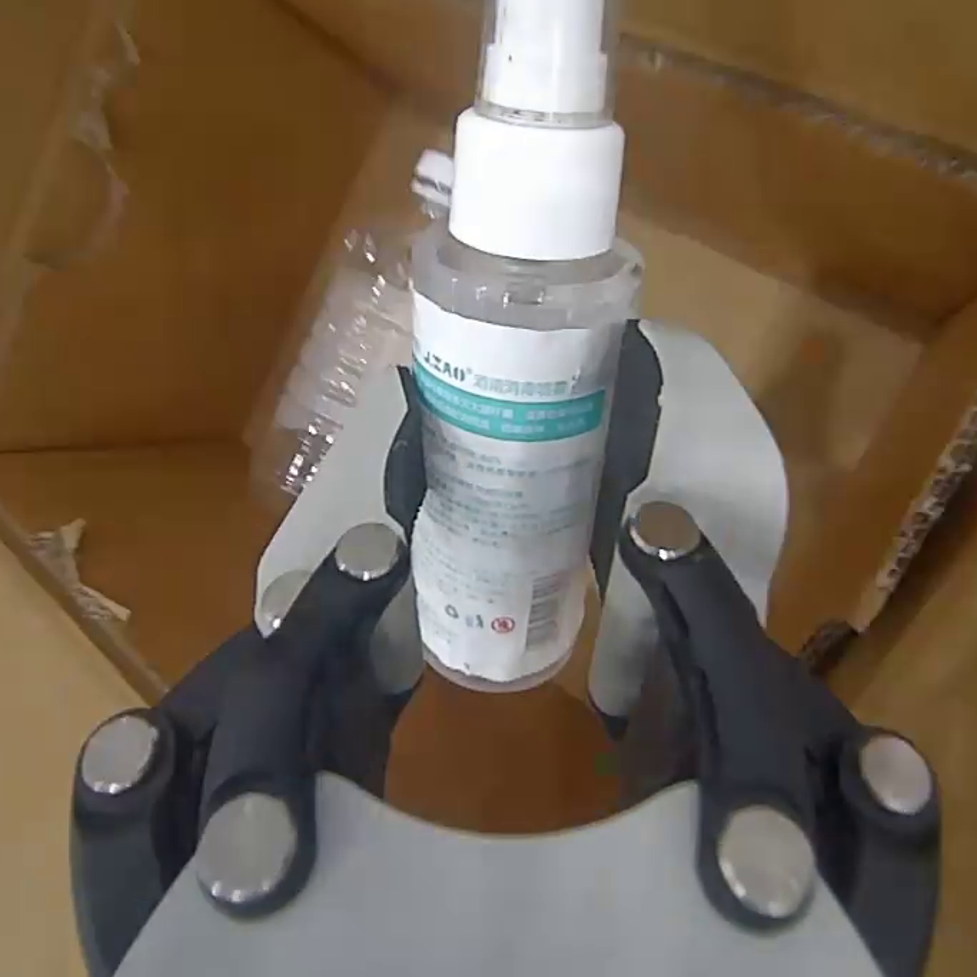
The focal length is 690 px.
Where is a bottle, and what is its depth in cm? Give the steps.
Pixel: (527, 285)
Edge pixels: (414, 291), (637, 291)
Size in the image = 637 - 414 = 223 px
Actual size ≈ 3.3 cm
Depth = focal length * actual size / size in the image = 690 * 3.3 / 223 = 10.2 cm
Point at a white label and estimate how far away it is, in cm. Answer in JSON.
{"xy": [514, 426], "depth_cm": 10.5}
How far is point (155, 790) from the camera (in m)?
0.063
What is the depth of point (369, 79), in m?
0.341
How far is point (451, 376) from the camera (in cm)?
10.5
